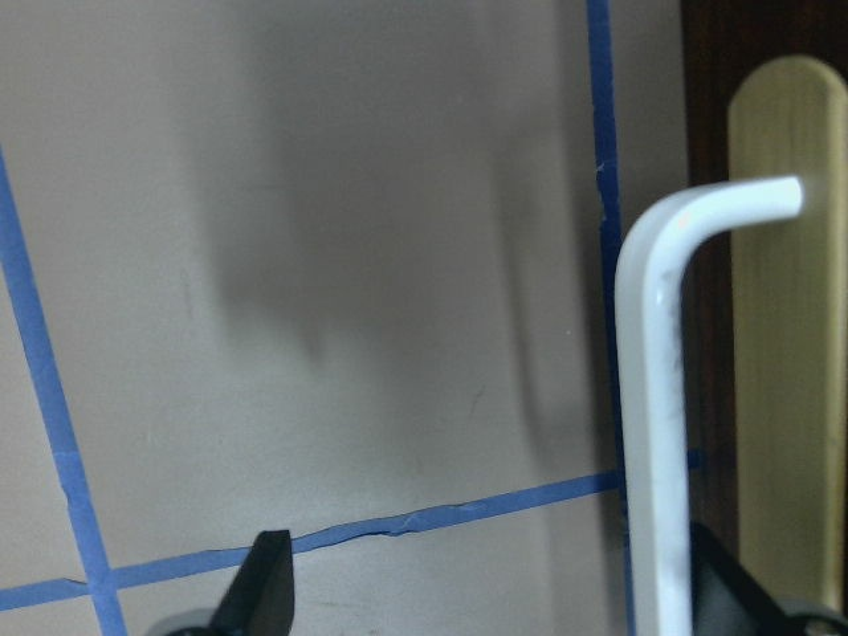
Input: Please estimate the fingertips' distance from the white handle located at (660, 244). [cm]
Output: 8.8 cm
